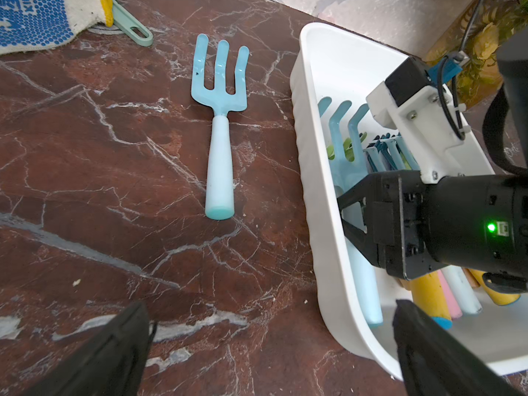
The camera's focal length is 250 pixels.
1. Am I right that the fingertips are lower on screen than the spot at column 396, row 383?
no
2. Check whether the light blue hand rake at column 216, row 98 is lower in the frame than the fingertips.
no
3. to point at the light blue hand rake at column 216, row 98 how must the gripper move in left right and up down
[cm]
6.1 to the left / 3.2 up
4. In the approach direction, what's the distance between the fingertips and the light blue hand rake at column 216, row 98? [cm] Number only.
22.7
